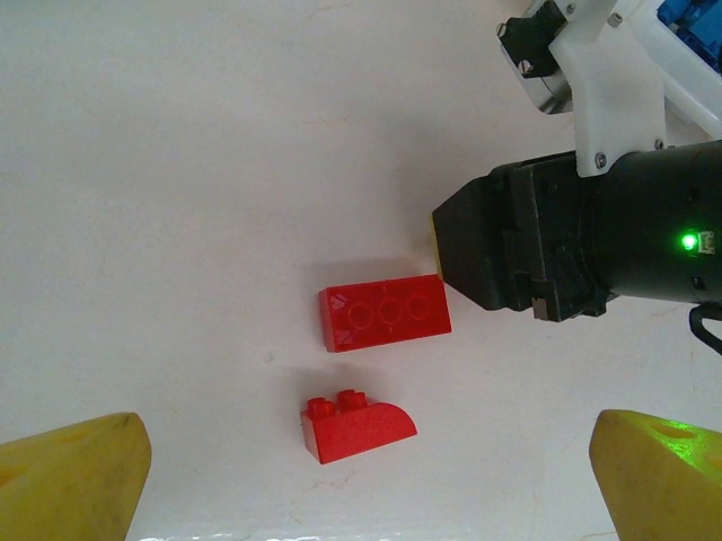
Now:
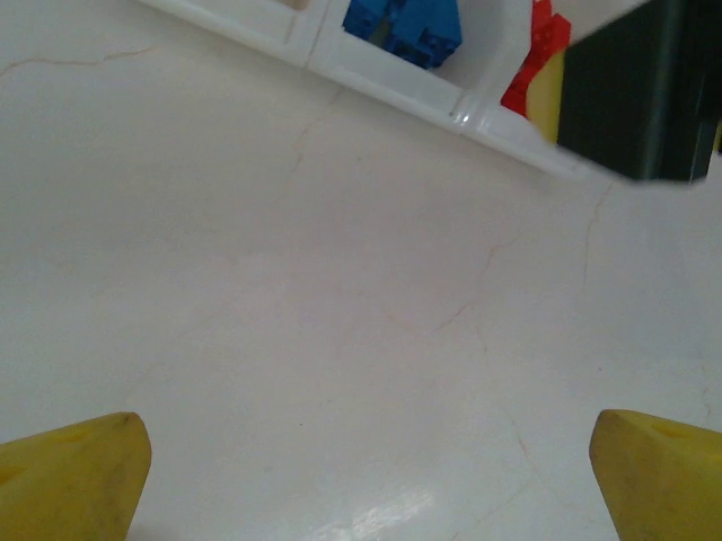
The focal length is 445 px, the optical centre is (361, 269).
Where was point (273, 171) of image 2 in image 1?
[547, 124]
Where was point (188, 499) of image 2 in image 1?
[422, 368]
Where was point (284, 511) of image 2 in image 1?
[492, 417]
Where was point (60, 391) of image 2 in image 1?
[355, 234]
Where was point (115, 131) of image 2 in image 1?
[440, 50]
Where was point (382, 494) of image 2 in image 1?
[574, 445]
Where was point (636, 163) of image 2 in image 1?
moved
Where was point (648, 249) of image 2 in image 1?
out of view
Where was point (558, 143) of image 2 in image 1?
moved
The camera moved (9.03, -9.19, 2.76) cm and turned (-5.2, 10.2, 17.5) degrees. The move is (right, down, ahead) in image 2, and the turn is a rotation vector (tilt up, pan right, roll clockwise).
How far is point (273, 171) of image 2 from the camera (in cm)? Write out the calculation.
In image 1: (547, 124)
Lens distortion: small
With the camera's turn undone = (547, 124) rotated by (5.2, -10.2, -17.5) degrees = (409, 49)
Disparity in x = 409 - 273 = 136 px
Pixels from centre = 409 - 361 = 48 px
Depth = (focal length × move right - pixels from centre × move ahead) / disparity = (445 × 9.03 - 48 × 2.76) / 136 = (4018.35 - 132.48) / 136 = 3885.87 / 136 = 28.6 cm
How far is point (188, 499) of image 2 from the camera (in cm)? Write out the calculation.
In image 1: (422, 368)
Lens distortion: small
With the camera's turn undone = (422, 368) rotated by (5.2, -10.2, -17.5) degrees = (363, 315)
Disparity in y = 315 - 499 = -184 px
Pixels from centre = 315 - 269 = 46 px
Depth = (focal length × move down - pixels from centre × move ahead) / disparity = (445 × (-9.19) - 46 × 2.76) / (-184) = (-4089.55 - 126.96) / (-184) = -4216.51 / (-184) = 22.9 cm
